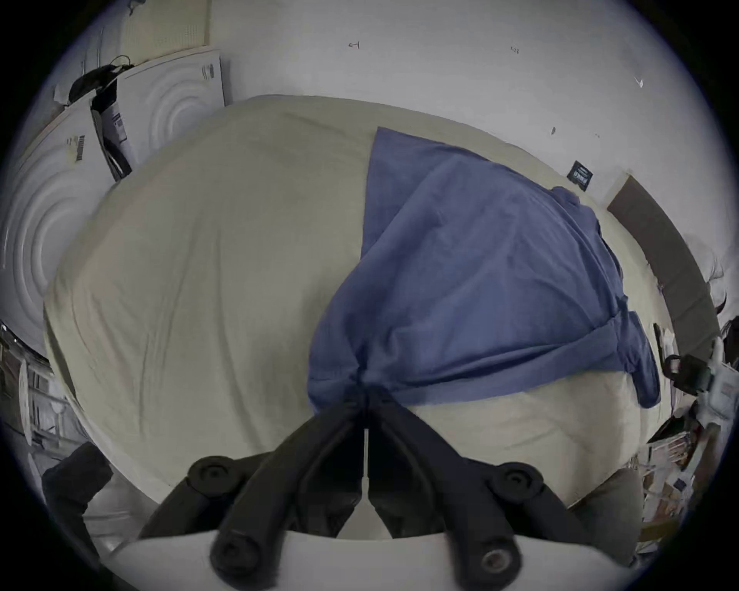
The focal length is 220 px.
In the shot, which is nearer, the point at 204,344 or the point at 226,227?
the point at 204,344

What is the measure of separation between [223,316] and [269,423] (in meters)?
0.088

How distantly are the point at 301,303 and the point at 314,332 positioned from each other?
0.026m

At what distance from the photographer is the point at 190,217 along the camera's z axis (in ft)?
0.634

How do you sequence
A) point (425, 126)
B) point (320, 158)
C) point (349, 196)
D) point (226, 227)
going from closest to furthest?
point (226, 227) → point (349, 196) → point (320, 158) → point (425, 126)

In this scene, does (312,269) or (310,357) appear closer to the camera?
(310,357)

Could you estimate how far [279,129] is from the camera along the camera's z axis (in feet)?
1.130

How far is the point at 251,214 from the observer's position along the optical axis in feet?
0.665

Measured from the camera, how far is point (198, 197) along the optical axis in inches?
8.38

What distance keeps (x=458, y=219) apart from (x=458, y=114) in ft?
2.877

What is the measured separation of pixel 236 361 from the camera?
0.132 m

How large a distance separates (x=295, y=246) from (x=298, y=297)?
0.053 metres

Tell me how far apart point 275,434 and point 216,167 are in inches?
14.75

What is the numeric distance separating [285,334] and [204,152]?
1.410 ft

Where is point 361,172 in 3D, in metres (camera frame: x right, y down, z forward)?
(-0.012, -0.168, 0.266)

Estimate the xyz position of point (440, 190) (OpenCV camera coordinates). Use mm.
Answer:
(95, -144, 264)

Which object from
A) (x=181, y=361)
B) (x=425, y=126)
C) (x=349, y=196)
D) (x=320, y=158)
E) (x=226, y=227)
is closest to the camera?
(x=181, y=361)

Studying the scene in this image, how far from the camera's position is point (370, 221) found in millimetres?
215

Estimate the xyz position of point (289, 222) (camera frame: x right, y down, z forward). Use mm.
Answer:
(-81, -73, 201)

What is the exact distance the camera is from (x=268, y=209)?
209 mm

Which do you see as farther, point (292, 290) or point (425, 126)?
point (425, 126)

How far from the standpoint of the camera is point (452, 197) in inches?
10.36

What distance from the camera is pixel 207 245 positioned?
17.7cm
